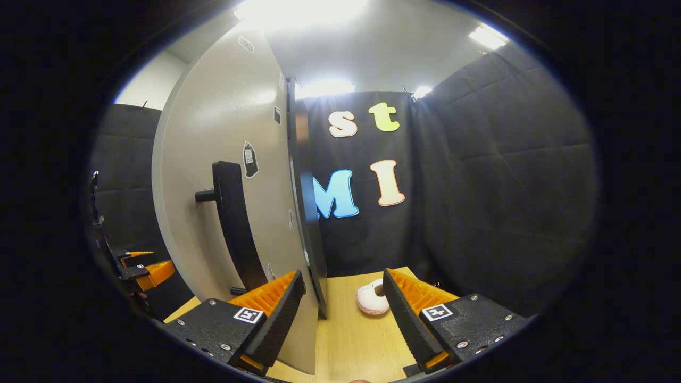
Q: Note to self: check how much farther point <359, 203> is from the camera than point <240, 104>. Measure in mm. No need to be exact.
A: Approx. 835 mm.
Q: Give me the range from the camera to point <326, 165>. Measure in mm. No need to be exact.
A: Approx. 1064 mm.
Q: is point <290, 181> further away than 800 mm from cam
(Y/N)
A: N.
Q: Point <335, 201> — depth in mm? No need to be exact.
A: Approx. 1011 mm.
